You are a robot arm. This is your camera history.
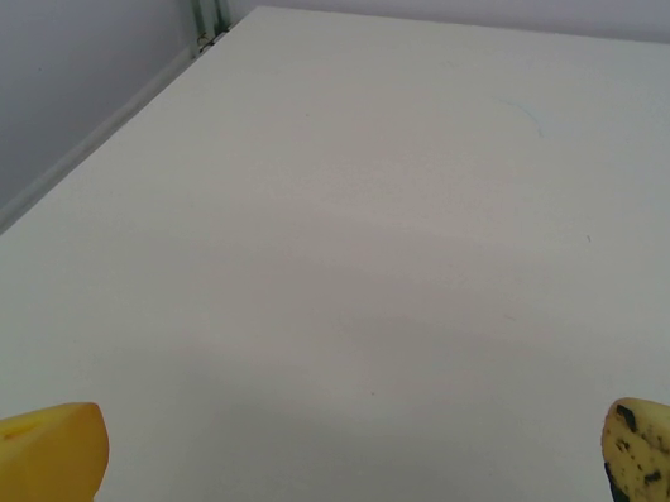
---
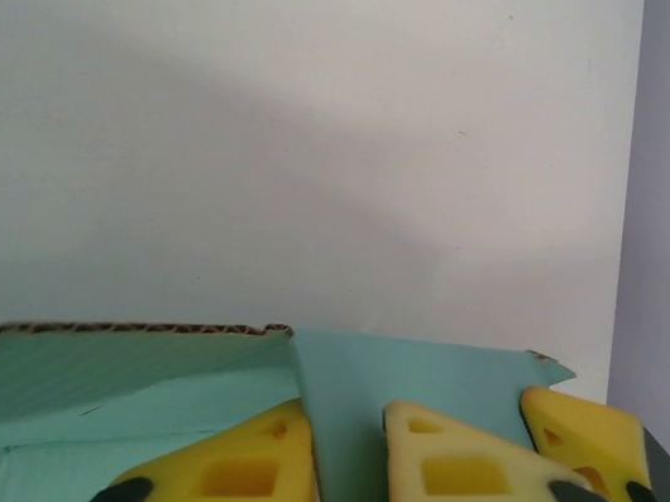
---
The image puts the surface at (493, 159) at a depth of 13in.
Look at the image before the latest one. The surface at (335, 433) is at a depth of 7in.
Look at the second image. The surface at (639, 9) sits 21in from the camera.
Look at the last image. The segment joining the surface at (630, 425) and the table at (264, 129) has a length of 7in.
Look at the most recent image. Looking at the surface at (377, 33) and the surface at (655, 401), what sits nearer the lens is the surface at (377, 33).
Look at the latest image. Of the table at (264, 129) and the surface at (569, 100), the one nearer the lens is the table at (264, 129).
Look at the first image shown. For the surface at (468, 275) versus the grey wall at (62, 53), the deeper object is the grey wall at (62, 53).
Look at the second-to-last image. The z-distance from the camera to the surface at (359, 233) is 10in.
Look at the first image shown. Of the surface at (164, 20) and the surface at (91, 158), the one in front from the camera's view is the surface at (91, 158).
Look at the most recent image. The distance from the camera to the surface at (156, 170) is 7in.
